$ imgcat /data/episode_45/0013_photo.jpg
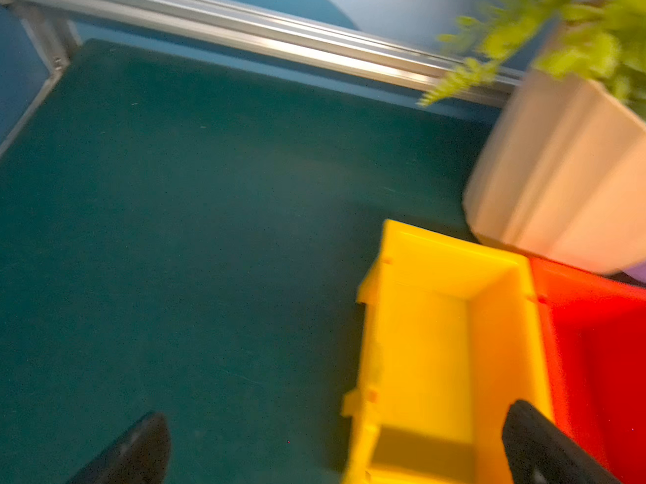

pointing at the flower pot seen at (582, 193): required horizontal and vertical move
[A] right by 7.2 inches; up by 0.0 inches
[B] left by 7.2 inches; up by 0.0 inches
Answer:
[A] right by 7.2 inches; up by 0.0 inches
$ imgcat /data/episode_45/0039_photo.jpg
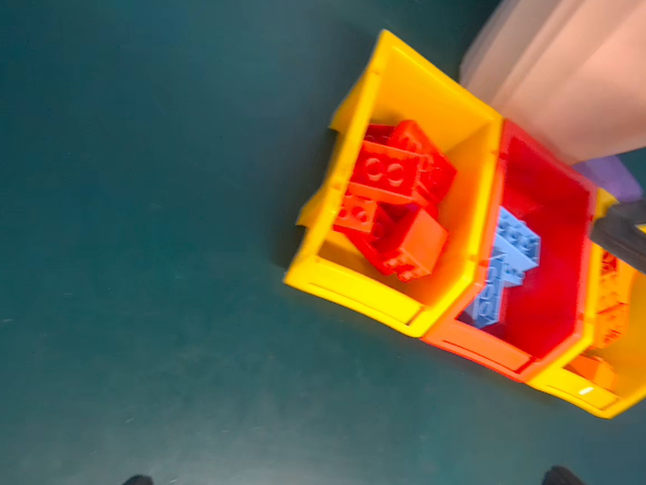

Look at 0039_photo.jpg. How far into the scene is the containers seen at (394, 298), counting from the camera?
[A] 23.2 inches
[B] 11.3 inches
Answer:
[B] 11.3 inches
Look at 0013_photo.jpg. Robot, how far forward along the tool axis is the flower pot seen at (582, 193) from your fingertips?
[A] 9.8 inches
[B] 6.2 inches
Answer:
[B] 6.2 inches
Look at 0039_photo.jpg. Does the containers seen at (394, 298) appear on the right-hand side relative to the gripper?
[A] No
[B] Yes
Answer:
[B] Yes
